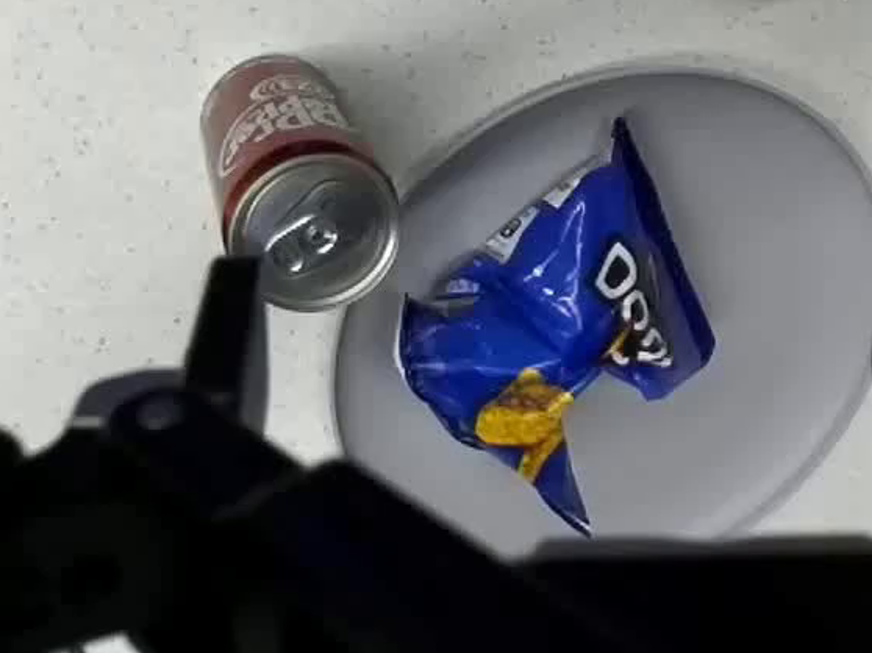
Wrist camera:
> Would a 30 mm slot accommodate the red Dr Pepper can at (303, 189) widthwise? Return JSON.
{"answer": false}
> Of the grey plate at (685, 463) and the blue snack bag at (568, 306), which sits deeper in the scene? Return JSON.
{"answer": "grey plate"}
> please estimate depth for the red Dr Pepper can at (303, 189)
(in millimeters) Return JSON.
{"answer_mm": 347}
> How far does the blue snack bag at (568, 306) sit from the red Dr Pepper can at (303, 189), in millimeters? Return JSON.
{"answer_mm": 145}
